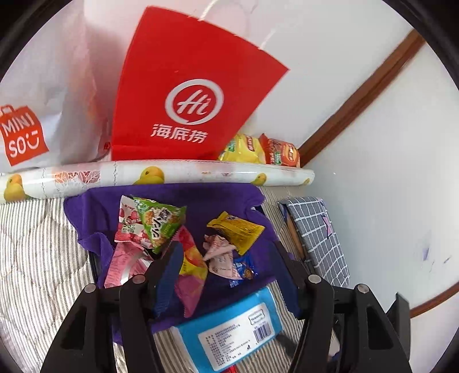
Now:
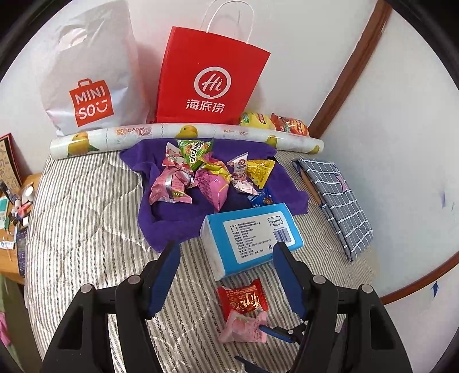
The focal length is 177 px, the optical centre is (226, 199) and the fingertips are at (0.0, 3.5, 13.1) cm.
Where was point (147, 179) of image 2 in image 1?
[98, 257]
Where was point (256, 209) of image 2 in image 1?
[236, 305]
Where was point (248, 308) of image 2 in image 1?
out of view
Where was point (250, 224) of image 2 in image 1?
[228, 329]
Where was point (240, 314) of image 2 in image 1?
out of view
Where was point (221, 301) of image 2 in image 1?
out of view
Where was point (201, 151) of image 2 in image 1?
[167, 225]
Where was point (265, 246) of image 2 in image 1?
[244, 348]
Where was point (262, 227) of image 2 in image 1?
[241, 330]
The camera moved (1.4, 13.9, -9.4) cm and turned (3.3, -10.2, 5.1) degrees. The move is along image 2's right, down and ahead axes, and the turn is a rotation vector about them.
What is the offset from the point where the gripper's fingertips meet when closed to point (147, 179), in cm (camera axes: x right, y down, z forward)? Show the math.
Same point in image 1: (98, 257)
Lens distortion: too large to triangulate
Estimated depth ≈ 30.0 cm
Right of the camera ≈ -14.4 cm
Down from the camera ≈ -3.7 cm
Offset = (right, down, depth) − fingertips = (-14.4, -3.7, 30.0) − (0.0, 3.5, 13.1) = (-14.4, -7.2, 16.9) cm
Would closing now pinch that exact spot? no
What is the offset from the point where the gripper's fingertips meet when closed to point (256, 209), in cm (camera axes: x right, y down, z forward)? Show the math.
Same point in image 1: (236, 305)
Lens distortion: too large to triangulate
Estimated depth ≈ 28.6 cm
Right of the camera = (x − centre x) × depth / focal length = (256 − 226) × 28.6 / 177 = 4.8 cm
Down from the camera = (y − centre y) × depth / focal length = (209 − 199) × 28.6 / 177 = 1.6 cm
Offset = (right, down, depth) − fingertips = (4.8, 1.6, 28.6) − (0.0, 3.5, 13.1) = (4.8, -1.9, 15.5) cm
Would closing now pinch that exact spot? no
